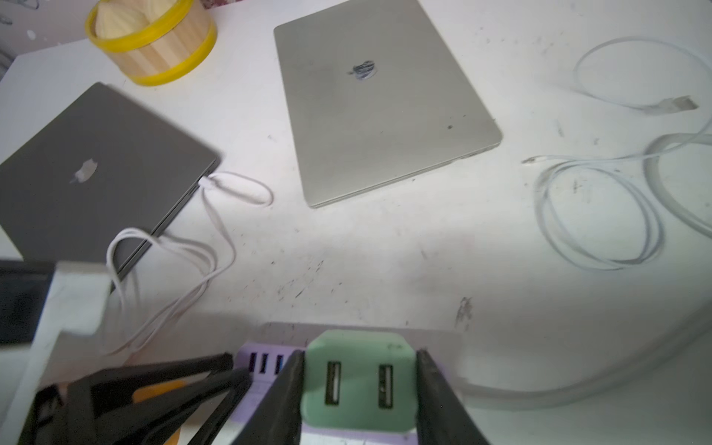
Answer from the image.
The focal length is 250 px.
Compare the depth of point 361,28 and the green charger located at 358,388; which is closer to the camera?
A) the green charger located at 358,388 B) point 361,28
A
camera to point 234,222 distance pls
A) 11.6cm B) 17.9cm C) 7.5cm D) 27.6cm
D
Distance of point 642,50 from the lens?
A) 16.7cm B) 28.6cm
B
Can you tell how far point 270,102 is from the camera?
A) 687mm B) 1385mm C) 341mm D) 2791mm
C
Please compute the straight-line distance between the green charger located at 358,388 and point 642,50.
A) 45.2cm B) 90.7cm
A
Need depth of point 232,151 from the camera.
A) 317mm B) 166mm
A
